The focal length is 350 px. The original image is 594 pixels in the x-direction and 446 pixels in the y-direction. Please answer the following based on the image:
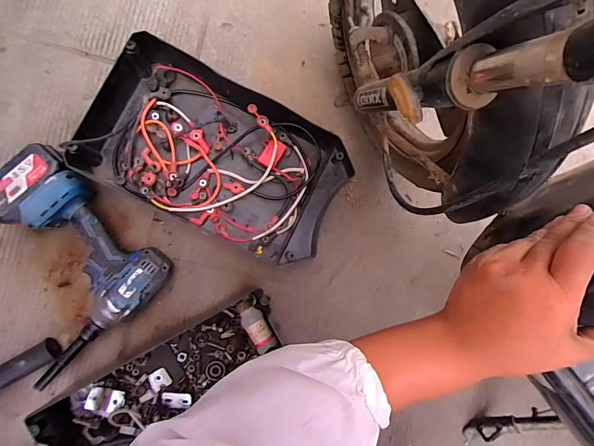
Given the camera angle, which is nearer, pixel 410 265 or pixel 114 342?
pixel 114 342

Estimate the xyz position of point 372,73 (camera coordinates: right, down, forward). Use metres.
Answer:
(0.090, -0.177, 0.420)

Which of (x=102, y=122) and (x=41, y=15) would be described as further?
(x=41, y=15)

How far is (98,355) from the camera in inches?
20.32

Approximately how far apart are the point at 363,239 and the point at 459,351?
1.094 feet

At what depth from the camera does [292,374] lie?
10.19 inches

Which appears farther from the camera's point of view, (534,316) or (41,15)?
(41,15)

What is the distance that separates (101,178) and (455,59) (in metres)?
0.494

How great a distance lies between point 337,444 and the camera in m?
0.239

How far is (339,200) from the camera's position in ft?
1.896

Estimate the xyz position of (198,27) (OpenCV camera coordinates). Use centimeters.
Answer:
(-16.0, -31.8, 58.1)

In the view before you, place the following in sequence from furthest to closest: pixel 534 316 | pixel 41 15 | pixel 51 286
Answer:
pixel 41 15 → pixel 51 286 → pixel 534 316

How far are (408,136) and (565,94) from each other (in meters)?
0.248

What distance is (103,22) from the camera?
0.553 metres

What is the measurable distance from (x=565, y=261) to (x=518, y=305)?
41 mm

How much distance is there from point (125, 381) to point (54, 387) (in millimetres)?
102

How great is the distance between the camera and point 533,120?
273 millimetres

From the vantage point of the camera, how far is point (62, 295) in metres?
0.515

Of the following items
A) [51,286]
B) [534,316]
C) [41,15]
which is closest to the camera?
[534,316]

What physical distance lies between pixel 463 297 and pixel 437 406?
410 millimetres

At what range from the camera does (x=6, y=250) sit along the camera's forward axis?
50.4 cm

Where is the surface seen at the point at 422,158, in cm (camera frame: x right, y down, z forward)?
(14.5, -7.4, 40.4)

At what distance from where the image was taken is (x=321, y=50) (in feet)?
1.973
